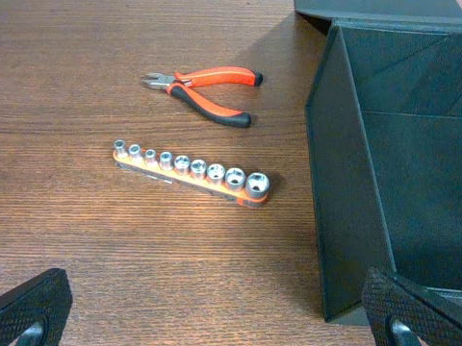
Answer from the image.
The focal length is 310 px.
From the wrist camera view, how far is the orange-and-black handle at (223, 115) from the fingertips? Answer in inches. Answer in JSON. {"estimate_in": 7.4}
